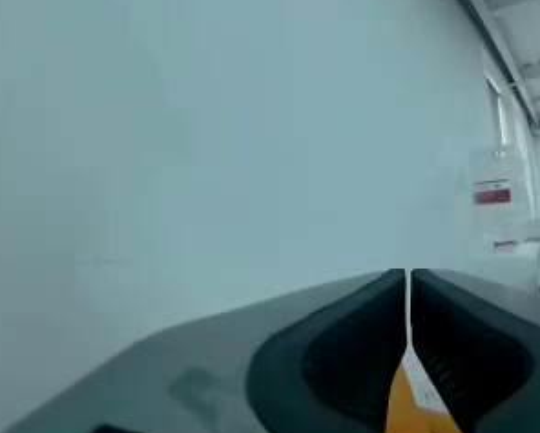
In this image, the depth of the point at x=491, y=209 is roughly 34 in.
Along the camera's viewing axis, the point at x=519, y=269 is 30 in out.
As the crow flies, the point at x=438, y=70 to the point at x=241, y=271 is 49 in.
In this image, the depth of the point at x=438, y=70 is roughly 41 in.
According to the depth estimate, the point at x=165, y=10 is 17 in from the camera.
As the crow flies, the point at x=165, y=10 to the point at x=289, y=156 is 14 in.
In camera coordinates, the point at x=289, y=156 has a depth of 23 in.
